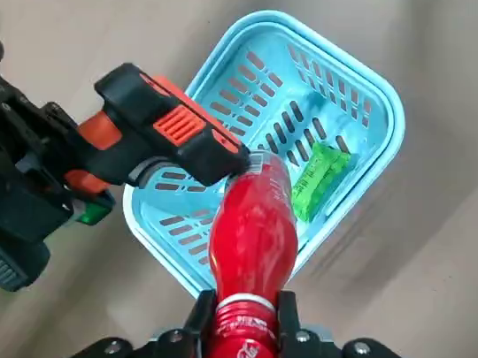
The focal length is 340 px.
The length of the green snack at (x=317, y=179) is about 11.6 centimetres.
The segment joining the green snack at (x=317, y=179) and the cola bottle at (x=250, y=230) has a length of 35.3 centimetres.
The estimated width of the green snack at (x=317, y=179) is 4.9 centimetres.
